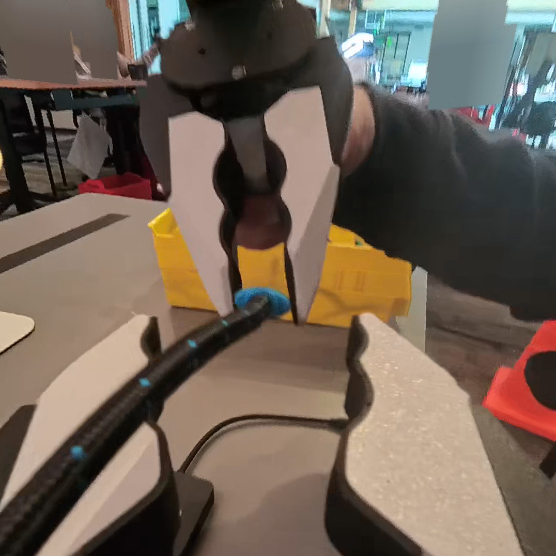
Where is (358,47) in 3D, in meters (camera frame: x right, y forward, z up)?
(0.594, 3.603, 1.698)

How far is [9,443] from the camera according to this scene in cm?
7.2

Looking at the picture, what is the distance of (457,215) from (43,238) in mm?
666

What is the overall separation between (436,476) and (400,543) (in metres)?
0.016

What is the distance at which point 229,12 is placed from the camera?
21.8 cm

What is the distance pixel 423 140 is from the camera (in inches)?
11.09

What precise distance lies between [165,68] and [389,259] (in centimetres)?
30.0

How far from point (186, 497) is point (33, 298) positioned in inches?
15.04

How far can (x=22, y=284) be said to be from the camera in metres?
0.549

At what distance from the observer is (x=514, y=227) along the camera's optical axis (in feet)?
1.001

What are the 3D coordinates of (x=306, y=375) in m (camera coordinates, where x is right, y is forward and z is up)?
(0.027, 0.406, -0.100)

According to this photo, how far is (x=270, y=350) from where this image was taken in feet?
1.455

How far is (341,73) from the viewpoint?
7.77 inches

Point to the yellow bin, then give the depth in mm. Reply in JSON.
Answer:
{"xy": [349, 279], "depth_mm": 461}

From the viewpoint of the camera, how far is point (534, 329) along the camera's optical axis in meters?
1.996
